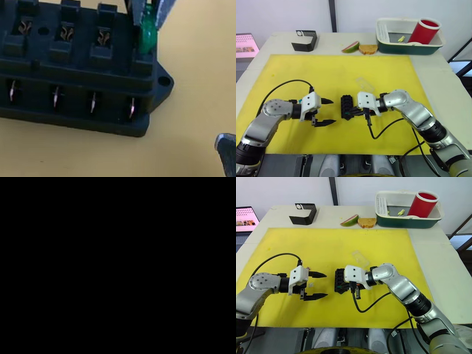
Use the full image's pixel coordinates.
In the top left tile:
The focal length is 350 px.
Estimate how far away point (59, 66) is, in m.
0.125
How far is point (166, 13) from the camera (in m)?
0.120
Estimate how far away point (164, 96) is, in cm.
14.2
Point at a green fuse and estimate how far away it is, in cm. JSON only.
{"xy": [148, 38], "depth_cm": 12.1}
